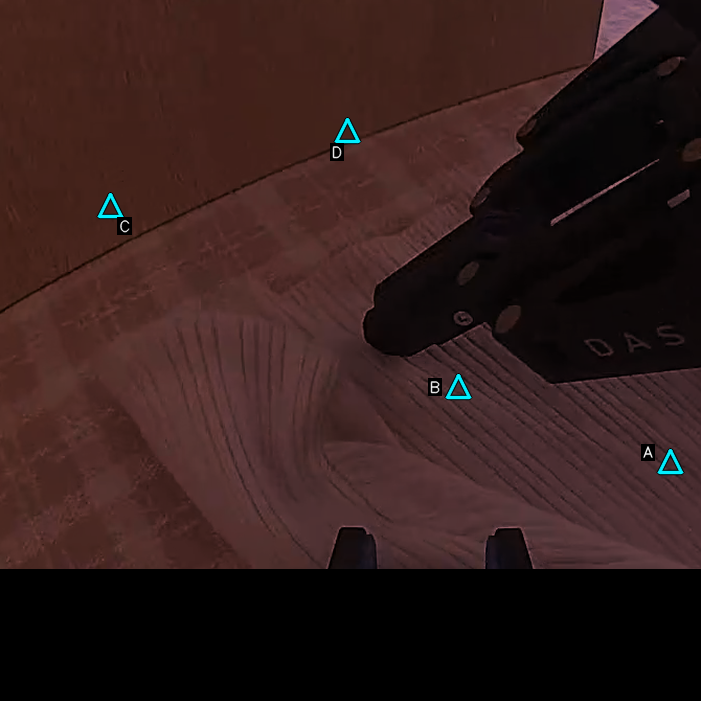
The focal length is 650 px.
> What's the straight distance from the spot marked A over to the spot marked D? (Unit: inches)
8.3
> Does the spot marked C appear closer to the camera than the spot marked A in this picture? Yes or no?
No
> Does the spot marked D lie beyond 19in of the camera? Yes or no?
No
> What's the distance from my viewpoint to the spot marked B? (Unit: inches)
7.6
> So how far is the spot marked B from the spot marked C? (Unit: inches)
6.6
